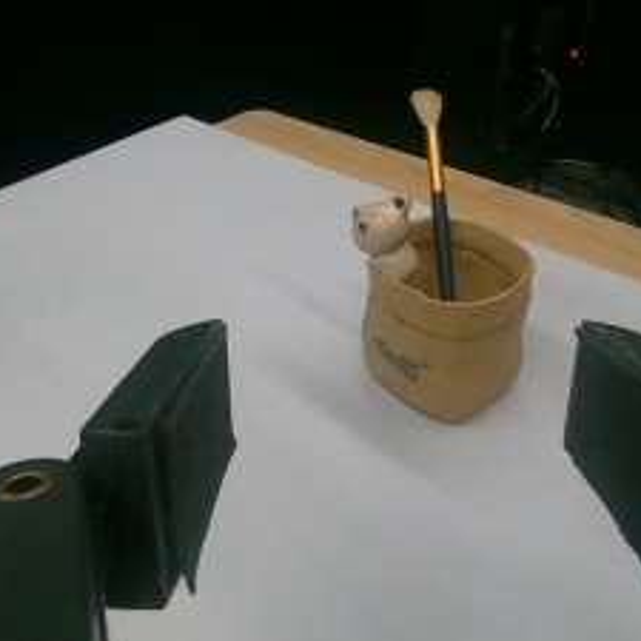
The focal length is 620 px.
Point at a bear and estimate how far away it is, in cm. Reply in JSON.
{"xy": [383, 217], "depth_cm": 28.0}
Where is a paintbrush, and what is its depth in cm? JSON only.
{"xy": [425, 98], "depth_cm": 31.6}
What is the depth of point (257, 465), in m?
0.306
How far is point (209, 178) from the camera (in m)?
0.551
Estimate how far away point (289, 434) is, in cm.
32.0
